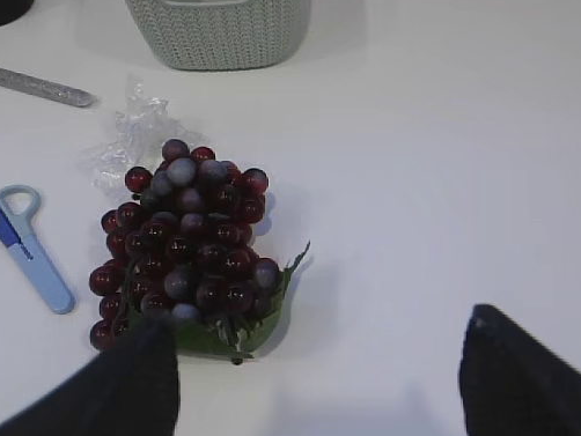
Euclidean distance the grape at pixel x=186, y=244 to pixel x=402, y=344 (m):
0.15
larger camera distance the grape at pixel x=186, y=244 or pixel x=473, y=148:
pixel x=473, y=148
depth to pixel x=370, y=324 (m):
0.36
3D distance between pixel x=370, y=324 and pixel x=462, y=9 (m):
0.35
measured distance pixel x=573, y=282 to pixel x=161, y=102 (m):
0.35
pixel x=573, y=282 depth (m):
0.37
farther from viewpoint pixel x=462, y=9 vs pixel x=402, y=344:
pixel x=462, y=9
